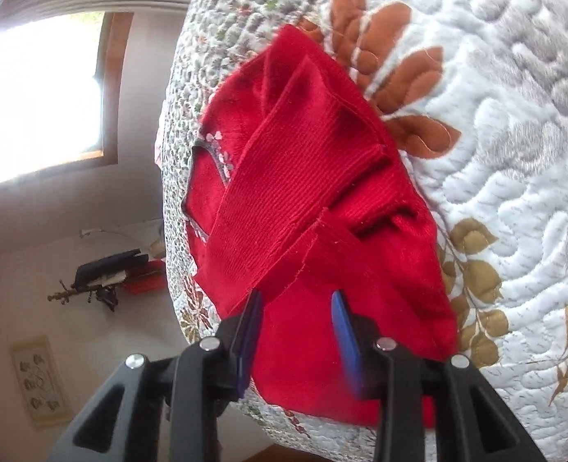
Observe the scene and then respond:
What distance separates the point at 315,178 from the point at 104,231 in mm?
2921

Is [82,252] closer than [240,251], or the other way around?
[240,251]

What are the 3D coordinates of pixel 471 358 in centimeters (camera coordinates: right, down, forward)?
(11.8, 8.1, 11.0)

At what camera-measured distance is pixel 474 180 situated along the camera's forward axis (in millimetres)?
100

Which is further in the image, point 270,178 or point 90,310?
point 90,310

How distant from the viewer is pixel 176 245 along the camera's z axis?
1.915 ft

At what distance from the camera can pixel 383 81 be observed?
0.123 metres

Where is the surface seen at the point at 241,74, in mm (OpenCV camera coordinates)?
(-40, -141, 193)

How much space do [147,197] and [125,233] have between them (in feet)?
1.629

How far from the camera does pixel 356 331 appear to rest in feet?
0.296

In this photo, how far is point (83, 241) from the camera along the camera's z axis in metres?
2.082

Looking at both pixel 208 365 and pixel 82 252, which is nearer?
pixel 208 365

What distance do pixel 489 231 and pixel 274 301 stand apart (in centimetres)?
22.0

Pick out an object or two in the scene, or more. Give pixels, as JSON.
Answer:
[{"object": "bright window", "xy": [29, 90]}]

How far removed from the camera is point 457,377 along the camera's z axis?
5.7 cm

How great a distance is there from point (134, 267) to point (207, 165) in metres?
2.149

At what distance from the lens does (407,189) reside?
0.423 feet

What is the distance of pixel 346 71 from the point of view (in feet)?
0.461
